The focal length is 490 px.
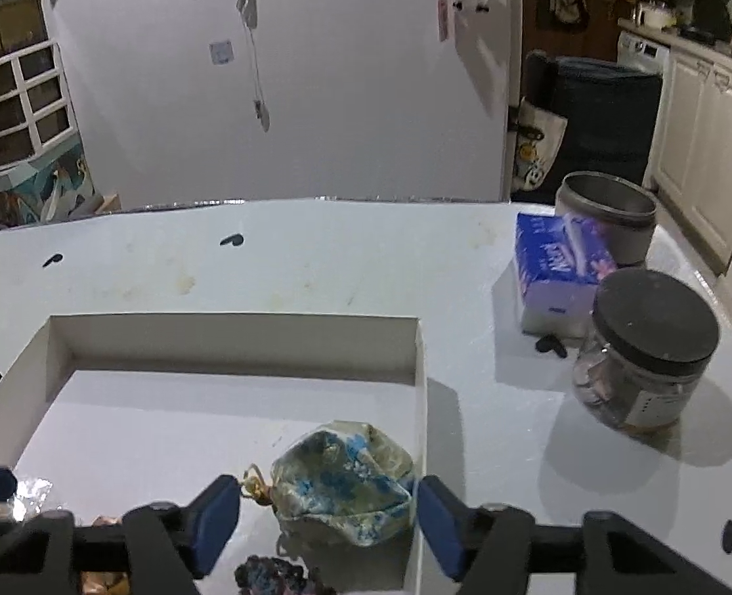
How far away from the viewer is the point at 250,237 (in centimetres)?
54.2

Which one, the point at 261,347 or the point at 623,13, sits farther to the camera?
the point at 623,13

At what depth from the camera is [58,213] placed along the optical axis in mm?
1121

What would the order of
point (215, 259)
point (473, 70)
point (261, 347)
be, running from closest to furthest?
point (261, 347)
point (215, 259)
point (473, 70)

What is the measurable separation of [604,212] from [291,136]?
906 millimetres

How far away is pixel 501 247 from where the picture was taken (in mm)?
498

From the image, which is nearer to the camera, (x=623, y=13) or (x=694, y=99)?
(x=694, y=99)

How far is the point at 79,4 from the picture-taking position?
0.945 metres

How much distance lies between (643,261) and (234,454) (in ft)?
1.472

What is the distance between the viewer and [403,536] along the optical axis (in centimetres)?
25.3

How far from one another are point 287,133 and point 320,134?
3.17 inches

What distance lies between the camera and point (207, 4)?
973 millimetres

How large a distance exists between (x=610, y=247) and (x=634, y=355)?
0.667ft

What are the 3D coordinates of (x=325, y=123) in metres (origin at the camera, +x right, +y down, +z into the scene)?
(-0.094, -0.430, 1.148)

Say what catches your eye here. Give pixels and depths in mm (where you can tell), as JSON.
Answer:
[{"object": "black-lidded glass jar", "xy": [643, 349]}, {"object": "tissue pack", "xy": [558, 276], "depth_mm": 364}, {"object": "shallow white box", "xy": [230, 335], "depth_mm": 359}, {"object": "blue-and-cream floral pouch", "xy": [344, 483], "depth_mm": 228}, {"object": "metal tin", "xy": [607, 217], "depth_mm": 435}]

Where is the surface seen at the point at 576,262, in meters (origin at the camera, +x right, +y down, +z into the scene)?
(0.171, -0.032, 0.371)

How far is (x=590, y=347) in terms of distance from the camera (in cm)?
32.1

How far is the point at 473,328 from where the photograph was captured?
0.402m
